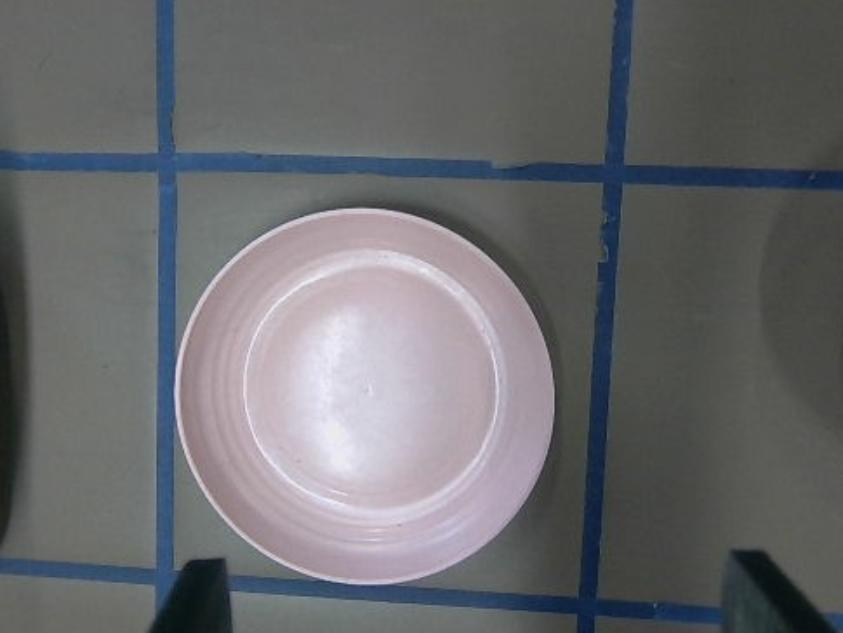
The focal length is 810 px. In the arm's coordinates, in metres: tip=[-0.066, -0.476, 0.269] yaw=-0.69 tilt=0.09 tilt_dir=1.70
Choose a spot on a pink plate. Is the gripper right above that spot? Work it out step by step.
Pink plate: at (365, 379)
Spot straight below the gripper: (467, 358)
Gap right in the image ≈ -0.057 m
Gap up in the image ≈ -0.012 m
Image right, in the arm's axes = (cos(yaw), sin(yaw)) = (cos(-0.69), sin(-0.69)) = (0.771, -0.637)
Image up, in the arm's axes = (-sin(yaw), cos(yaw)) = (0.637, 0.771)
Move = gap right * image right + gap up * image up = -0.057 * (0.771, -0.637) + (-0.012) * (0.637, 0.771) = (-0.052, 0.027) m
Target = tip + move = (-0.066, -0.476) + (-0.052, 0.027) = (-0.118, -0.449) m
Length of the move = sqrt((-0.052)^2 + 0.027^2) = 0.059 m
Lined up (within 0.02 m)? 0.059 >= 0.02, so no
